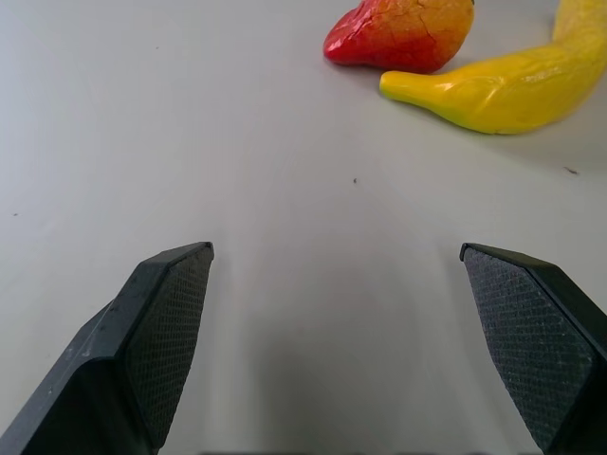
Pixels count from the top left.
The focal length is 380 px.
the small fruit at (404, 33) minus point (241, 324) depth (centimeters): 6.0
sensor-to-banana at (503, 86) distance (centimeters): 15.0
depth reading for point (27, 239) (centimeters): 12.0
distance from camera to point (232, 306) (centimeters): 10.8
